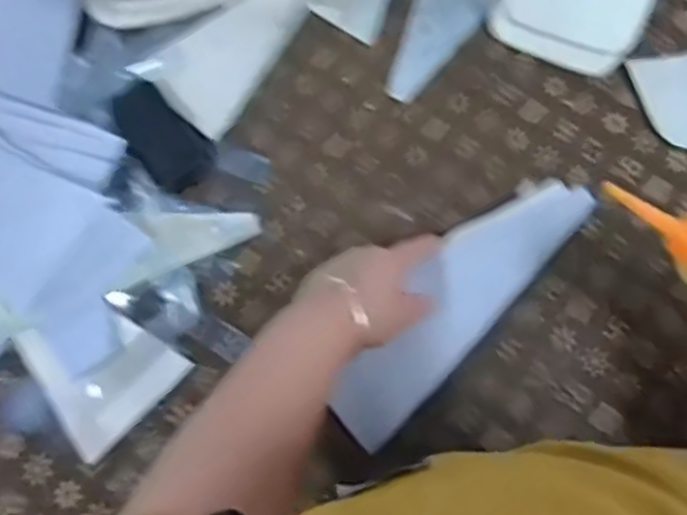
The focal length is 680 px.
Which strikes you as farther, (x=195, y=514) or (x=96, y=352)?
(x=96, y=352)

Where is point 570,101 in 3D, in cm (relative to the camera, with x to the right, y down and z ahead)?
(21.1, -14.6, 62.7)

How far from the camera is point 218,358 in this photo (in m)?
0.58

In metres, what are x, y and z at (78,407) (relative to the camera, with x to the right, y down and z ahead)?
(-0.215, 0.122, 0.565)

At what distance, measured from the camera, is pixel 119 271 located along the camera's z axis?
0.59 meters

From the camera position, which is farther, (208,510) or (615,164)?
(615,164)

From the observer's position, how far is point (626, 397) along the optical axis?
553mm

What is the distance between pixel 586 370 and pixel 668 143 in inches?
8.83

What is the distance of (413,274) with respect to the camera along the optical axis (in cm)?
56.0

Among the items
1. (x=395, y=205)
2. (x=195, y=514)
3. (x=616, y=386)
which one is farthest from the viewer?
(x=395, y=205)

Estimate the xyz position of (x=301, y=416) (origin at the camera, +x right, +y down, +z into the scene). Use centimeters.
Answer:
(-2.5, 9.7, 41.7)

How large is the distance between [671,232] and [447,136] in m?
0.23

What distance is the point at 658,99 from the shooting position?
620 mm

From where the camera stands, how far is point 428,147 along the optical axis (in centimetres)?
62.4

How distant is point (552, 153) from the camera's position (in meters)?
0.61

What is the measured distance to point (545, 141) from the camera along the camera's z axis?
621mm

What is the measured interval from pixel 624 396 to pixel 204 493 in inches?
14.13

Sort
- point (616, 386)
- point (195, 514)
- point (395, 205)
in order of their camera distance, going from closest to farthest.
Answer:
point (195, 514) → point (616, 386) → point (395, 205)

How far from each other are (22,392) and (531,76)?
526 millimetres

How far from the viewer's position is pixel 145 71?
642mm

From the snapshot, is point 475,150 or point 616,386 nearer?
point 616,386

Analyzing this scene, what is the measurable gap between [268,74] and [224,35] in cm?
5.6

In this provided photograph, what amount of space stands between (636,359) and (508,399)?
4.50 inches
